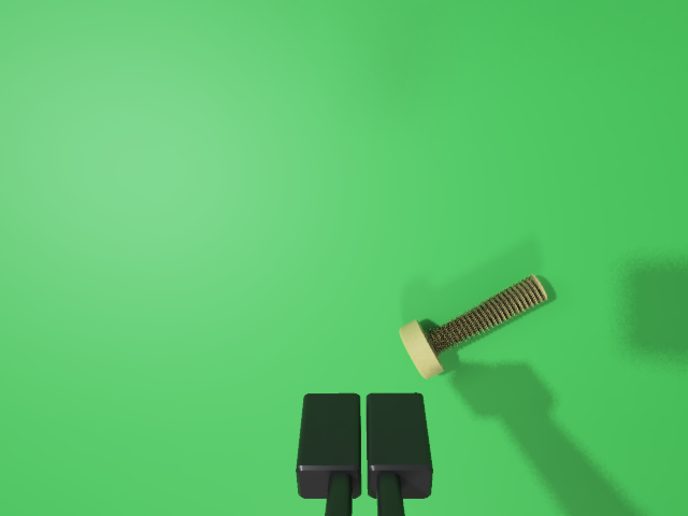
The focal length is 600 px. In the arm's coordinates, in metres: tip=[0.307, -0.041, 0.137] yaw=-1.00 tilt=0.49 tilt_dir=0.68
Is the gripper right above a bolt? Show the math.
Bolt: at (472, 321)
Where the gripper would land: (375, 336)
Error right in the picture ≈ 0.025 m
Error up in the picture ≈ 0.006 m
Picture right, in the arm's axes = (cos(yaw), sin(yaw)) = (cos(-1.00), sin(-1.00)) = (0.540, -0.841)
Picture up, in the arm's axes = (-sin(yaw), cos(yaw)) = (0.841, 0.540)
Move = error right × picture right + error up × picture up = 0.025 × (0.540, -0.841) + 0.006 × (0.841, 0.540) = (0.019, -0.018) m
Target = tip + move = (0.307, -0.041) + (0.019, -0.018) = (0.326, -0.059) m
Distance to move = √(0.019² + (-0.018)²) = 0.026 m
Lined up (within 0.02 m)? 0.026 ≥ 0.02, so no
